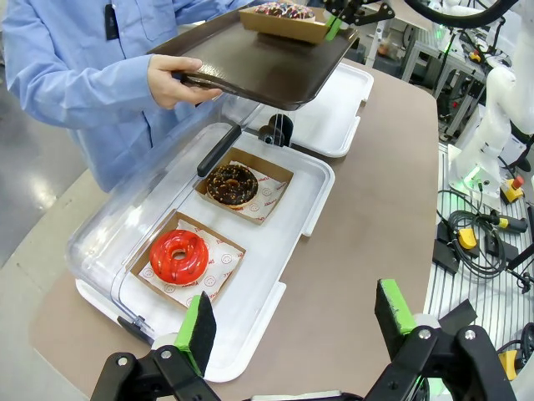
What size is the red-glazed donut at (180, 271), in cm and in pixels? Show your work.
Actual span ≈ 8.9 cm
Edge pixels: (150, 257), (208, 257)
Span in the image = 208 - 150 = 58 px
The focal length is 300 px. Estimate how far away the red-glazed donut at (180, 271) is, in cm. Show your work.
Depth = focal length · actual span / span in the image = 300 · 8.9 / 58 = 46.0 cm
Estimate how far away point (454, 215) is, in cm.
78.5
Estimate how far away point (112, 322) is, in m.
0.402
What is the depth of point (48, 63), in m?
0.374
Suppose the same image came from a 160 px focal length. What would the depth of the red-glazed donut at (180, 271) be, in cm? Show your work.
Depth = focal length · actual span / span in the image = 160 · 8.9 / 58 = 24.6 cm
